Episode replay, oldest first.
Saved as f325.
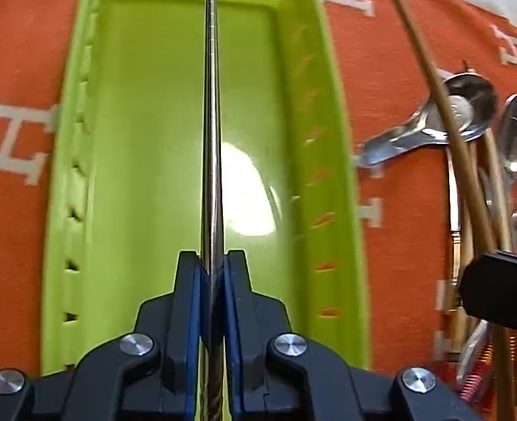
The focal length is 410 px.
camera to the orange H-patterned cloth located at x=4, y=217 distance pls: 7 inches
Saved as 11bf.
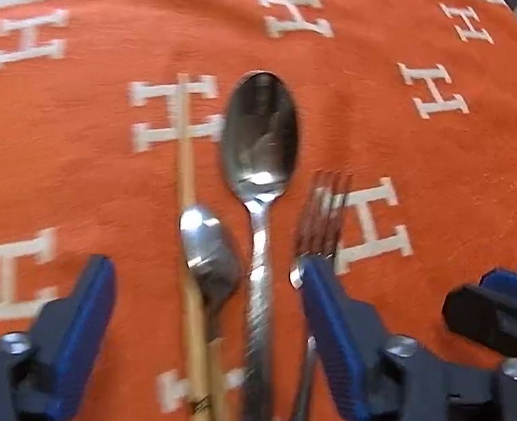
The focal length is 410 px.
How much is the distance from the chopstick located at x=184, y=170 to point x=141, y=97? 2 inches
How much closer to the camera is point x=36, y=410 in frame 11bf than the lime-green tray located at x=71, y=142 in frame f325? 4 inches
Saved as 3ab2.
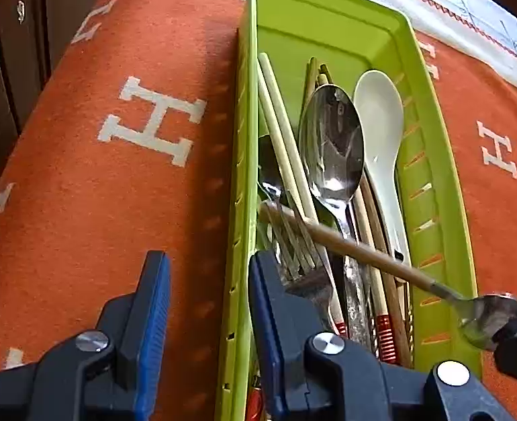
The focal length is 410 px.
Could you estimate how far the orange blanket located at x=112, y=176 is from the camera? 7 inches
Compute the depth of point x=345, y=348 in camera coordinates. 3 inches
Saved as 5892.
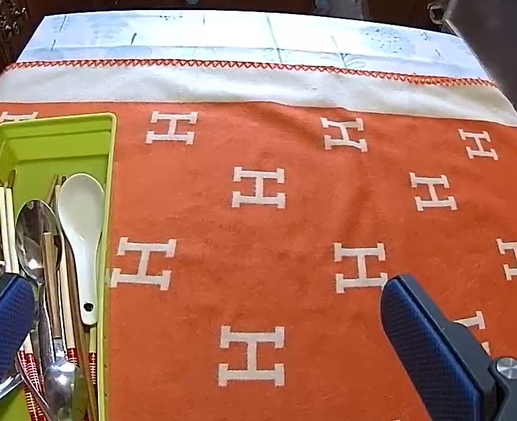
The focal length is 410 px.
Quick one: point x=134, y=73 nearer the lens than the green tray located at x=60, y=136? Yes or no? No
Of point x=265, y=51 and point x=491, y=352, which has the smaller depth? Point x=491, y=352
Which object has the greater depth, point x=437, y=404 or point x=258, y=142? Point x=258, y=142
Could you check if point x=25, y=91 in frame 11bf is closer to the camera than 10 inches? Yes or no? Yes
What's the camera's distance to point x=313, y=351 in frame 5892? 11 inches
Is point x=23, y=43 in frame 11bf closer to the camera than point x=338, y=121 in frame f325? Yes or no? No
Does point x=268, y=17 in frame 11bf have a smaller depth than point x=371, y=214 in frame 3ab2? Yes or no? No
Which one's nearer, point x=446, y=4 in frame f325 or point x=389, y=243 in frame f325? Point x=389, y=243 in frame f325
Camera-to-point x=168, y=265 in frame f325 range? 7 inches
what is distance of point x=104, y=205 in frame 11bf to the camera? 7 inches
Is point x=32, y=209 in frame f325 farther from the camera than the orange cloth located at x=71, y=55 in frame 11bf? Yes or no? No
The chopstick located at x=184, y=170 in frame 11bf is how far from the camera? 8 inches
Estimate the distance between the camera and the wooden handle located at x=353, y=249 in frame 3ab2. 8 inches
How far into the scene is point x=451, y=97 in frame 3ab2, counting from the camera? 12 inches
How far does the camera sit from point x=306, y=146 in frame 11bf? 9 inches
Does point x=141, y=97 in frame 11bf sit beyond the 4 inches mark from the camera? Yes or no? Yes
